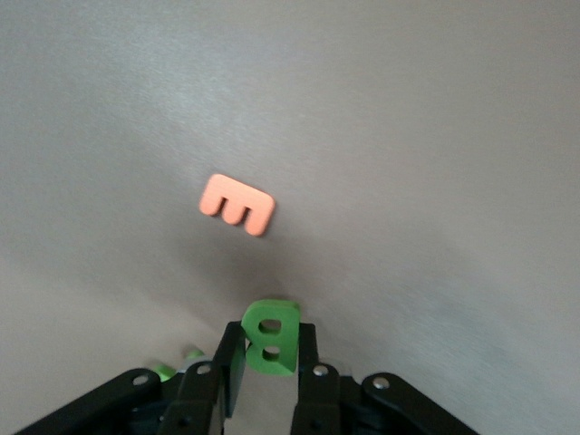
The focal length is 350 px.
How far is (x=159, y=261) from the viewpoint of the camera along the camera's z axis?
17.2cm

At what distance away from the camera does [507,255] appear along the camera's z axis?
17.5 centimetres

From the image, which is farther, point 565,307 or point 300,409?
point 565,307

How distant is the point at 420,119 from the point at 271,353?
13.1cm

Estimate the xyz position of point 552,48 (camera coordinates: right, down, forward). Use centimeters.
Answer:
(12.4, -8.3, 16.7)

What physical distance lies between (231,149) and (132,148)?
0.047 meters

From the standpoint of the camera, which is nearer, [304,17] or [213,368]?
[213,368]

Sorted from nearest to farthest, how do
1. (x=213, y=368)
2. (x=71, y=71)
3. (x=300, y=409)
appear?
(x=300, y=409), (x=213, y=368), (x=71, y=71)

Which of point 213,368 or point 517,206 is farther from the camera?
point 517,206

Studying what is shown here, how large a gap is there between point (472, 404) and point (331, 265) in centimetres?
10.5

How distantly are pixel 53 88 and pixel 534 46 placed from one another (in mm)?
229

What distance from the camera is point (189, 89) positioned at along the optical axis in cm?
16.5

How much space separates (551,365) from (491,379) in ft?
0.104

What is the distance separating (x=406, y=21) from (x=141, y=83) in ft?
0.421

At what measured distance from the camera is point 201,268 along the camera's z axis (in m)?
0.172

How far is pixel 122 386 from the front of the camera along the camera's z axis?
4.18 inches

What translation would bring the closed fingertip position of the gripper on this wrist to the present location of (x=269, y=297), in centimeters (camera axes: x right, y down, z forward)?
(-0.1, -2.4, 1.0)

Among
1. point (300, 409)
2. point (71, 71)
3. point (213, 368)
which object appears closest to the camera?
point (300, 409)

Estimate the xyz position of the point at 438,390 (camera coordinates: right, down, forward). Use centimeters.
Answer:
(7.5, 8.7, 18.0)

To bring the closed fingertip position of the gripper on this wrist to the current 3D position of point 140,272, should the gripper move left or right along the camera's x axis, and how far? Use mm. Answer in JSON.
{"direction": "left", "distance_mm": 64}

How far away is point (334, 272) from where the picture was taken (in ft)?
0.571

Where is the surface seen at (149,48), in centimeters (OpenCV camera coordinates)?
(-6.7, -8.1, 16.3)

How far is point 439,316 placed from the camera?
177 millimetres

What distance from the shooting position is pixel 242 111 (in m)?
0.167

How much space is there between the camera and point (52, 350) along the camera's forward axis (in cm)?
17.4

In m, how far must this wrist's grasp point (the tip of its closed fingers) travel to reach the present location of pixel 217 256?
0.053

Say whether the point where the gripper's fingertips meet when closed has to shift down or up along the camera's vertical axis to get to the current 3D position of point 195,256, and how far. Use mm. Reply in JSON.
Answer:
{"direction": "up", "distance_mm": 45}
